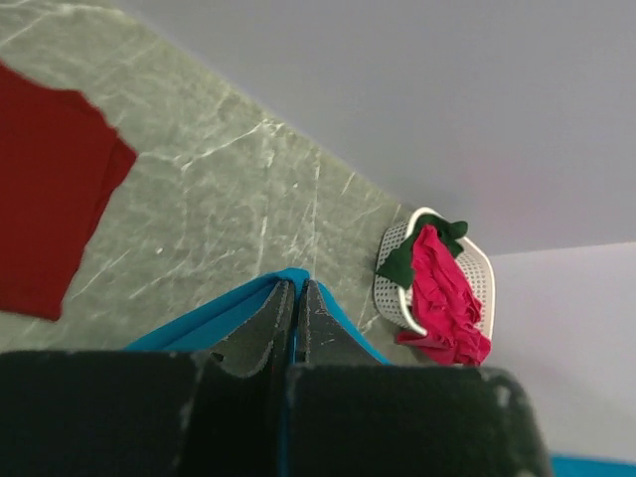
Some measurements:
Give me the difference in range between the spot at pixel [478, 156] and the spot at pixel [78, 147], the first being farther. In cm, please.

23.7 cm

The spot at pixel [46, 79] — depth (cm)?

42.3 cm

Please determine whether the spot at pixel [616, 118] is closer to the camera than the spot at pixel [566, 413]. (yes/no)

yes

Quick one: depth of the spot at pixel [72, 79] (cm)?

44.0 cm

